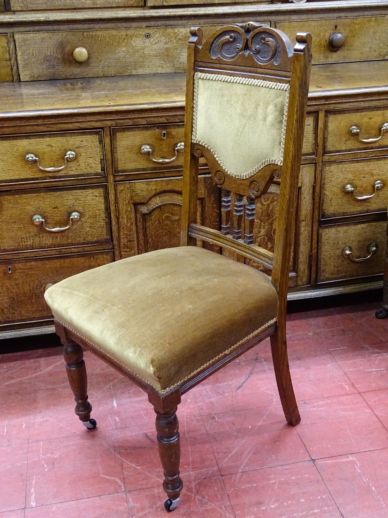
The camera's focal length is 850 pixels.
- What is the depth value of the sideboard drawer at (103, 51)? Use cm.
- The camera depth at the sideboard drawer at (103, 51) is 267 cm.
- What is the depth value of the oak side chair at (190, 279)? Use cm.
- The camera depth at the oak side chair at (190, 279) is 197 cm.
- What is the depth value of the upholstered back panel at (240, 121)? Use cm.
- The camera depth at the upholstered back panel at (240, 121) is 197 cm.
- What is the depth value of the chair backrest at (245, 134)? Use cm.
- The camera depth at the chair backrest at (245, 134) is 197 cm.
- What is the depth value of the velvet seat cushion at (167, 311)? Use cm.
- The camera depth at the velvet seat cushion at (167, 311) is 186 cm.
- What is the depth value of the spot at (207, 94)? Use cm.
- The camera depth at the spot at (207, 94) is 203 cm.
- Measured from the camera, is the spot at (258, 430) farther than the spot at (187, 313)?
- Yes.
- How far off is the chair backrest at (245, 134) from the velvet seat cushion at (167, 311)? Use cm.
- The estimated distance from the chair backrest at (245, 134) to the velvet seat cushion at (167, 311) is 45 cm.
